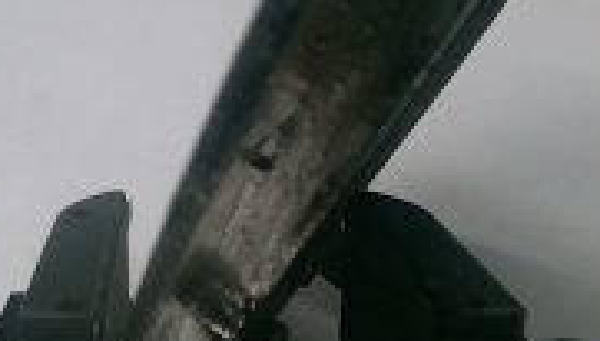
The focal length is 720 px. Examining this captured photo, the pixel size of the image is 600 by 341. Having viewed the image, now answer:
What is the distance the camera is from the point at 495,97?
0.214m

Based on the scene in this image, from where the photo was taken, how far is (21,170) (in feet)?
0.659

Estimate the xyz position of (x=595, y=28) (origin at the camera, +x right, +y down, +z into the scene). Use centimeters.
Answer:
(8.6, -4.2, 23.5)

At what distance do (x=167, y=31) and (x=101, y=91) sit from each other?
35 millimetres

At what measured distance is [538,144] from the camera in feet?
0.658

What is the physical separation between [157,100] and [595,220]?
0.124 m

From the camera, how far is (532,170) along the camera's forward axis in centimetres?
19.4

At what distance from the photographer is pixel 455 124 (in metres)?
0.207

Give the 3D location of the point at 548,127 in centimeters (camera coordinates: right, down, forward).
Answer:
(6.4, -1.1, 20.5)

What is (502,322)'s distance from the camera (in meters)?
0.075

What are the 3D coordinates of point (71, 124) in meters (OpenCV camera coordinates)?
(-0.070, -0.015, 0.214)

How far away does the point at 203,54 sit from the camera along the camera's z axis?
0.774ft

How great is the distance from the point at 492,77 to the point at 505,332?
15.4cm

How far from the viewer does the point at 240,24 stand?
247mm

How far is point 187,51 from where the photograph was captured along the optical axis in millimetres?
237

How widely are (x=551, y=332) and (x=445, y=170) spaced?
0.051 m
